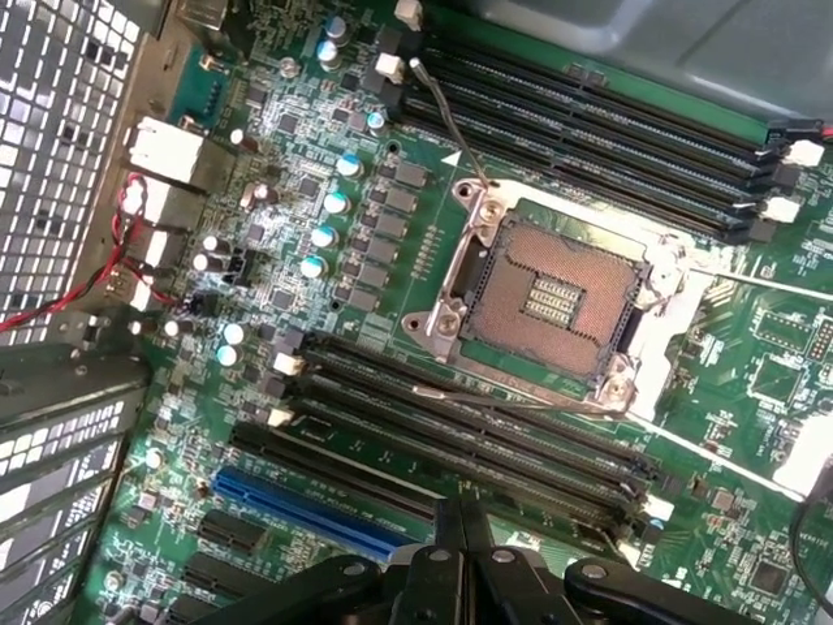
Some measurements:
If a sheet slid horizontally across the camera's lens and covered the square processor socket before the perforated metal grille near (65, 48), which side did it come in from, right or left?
right
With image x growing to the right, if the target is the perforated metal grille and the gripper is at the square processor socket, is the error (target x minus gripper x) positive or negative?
negative
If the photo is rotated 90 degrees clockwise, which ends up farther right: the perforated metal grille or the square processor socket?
the perforated metal grille
